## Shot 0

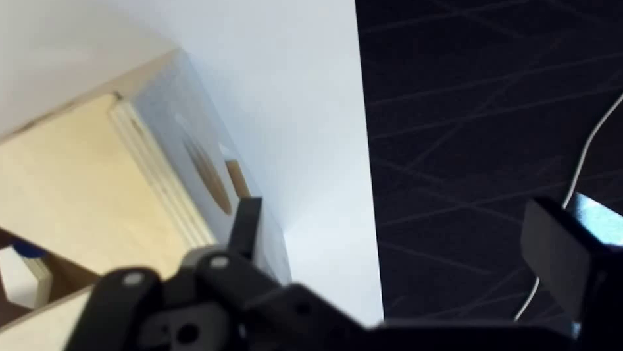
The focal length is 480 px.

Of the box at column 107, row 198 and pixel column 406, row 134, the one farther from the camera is pixel column 406, row 134.
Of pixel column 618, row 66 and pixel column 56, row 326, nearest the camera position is pixel column 56, row 326.
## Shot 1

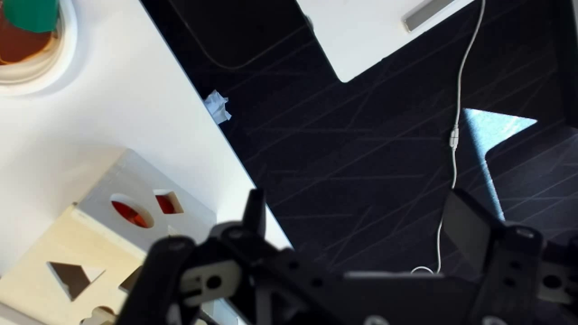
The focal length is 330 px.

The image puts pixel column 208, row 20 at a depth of 8.5 in.
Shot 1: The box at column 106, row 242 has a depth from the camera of 11.1 in.
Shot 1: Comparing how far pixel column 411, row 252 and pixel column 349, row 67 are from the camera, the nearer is pixel column 349, row 67.
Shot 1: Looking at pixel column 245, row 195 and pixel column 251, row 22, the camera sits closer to pixel column 251, row 22.
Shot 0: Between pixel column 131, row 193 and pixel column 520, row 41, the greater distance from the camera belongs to pixel column 520, row 41.
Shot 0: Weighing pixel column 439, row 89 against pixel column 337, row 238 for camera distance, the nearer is pixel column 337, row 238.
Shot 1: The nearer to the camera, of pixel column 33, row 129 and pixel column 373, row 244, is pixel column 33, row 129.
